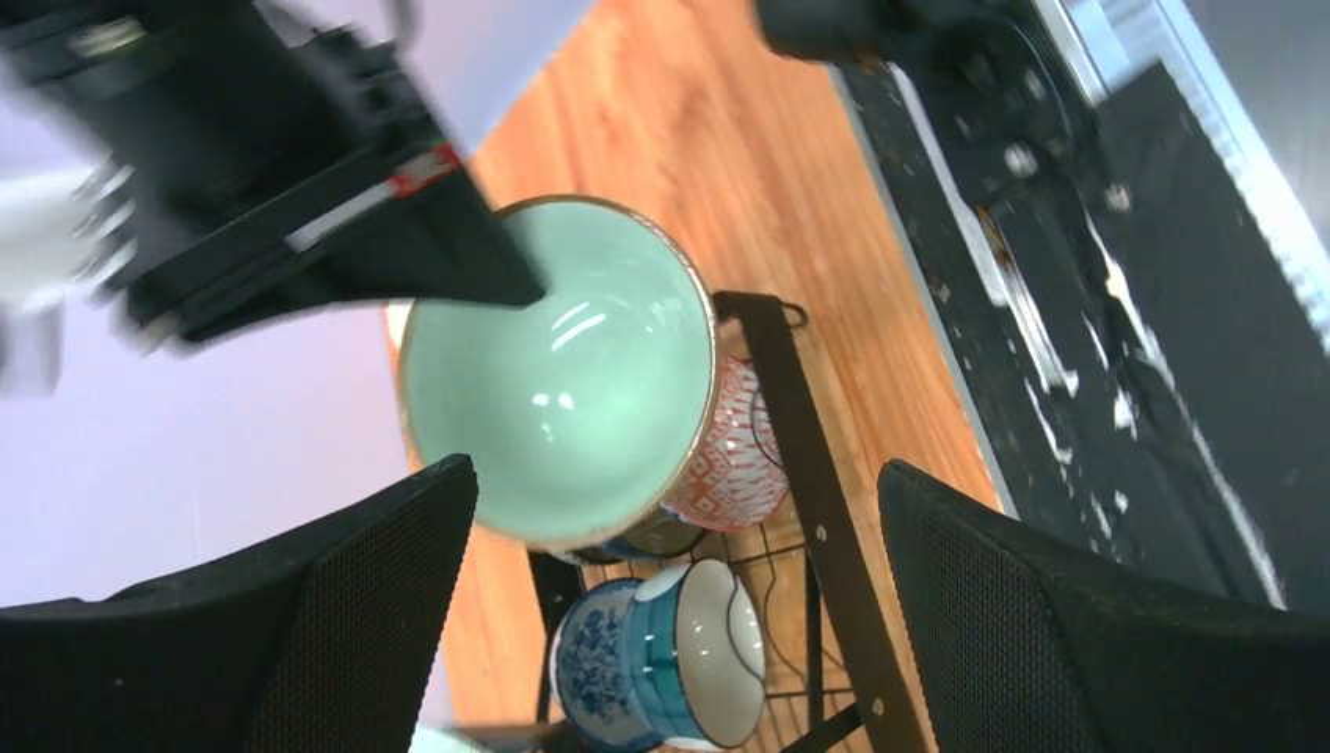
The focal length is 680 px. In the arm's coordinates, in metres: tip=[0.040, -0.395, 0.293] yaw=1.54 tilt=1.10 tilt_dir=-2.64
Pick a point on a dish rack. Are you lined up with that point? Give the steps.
Dish rack: pixel (814, 678)
Spot straight below the gripper: (1068, 427)
Offset right in the picture ≈ -0.142 m
Offset up in the picture ≈ -0.170 m
Picture right, in the arm's axes = (cos(yaw), sin(yaw)) = (cos(1.54), sin(1.54)) = (0.031, 1.000)
Picture up, in the arm's axes = (-sin(yaw), cos(yaw)) = (-1.000, 0.031)
Move = offset right * picture right + offset up * picture up = -0.142 * (0.031, 1.000) + (-0.170) * (-1.000, 0.031) = (0.166, -0.147) m
Target = tip + move = (0.040, -0.395) + (0.166, -0.147) = (0.206, -0.542) m
Distance to move = sqrt(0.166^2 + (-0.147)^2) = 0.222 m
Lined up (within 0.02 m)? 0.222 >= 0.02, so no
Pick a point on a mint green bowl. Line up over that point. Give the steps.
Mint green bowl: pixel (560, 388)
Spot straight below the gripper: (1068, 427)
Offset right in the picture ≈ -0.111 m
Offset up in the picture ≈ 0.017 m
Picture right, in the arm's axes = (cos(yaw), sin(yaw)) = (cos(1.54), sin(1.54)) = (0.031, 1.000)
Picture up, in the arm's axes = (-sin(yaw), cos(yaw)) = (-1.000, 0.031)
Move = offset right * picture right + offset up * picture up = -0.111 * (0.031, 1.000) + 0.017 * (-1.000, 0.031) = (-0.020, -0.110) m
Target = tip + move = (0.040, -0.395) + (-0.020, -0.110) = (0.020, -0.505) m
Distance to move = sqrt((-0.020)^2 + (-0.110)^2) = 0.112 m
Lined up before moving (within 0.02 m)? 0.112 >= 0.02, so no
